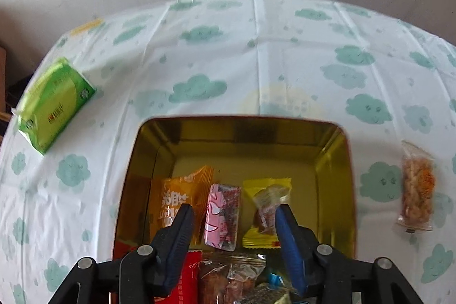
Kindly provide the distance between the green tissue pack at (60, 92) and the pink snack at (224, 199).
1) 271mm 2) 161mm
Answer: 1) 271mm
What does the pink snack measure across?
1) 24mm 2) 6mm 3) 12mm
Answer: 1) 24mm
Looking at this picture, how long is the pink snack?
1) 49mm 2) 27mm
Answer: 1) 49mm
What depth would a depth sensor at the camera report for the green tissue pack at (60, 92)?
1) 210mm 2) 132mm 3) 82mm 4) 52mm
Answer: 1) 210mm
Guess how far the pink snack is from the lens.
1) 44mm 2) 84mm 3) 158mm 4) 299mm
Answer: 3) 158mm
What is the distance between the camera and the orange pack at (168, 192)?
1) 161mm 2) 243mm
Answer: 1) 161mm
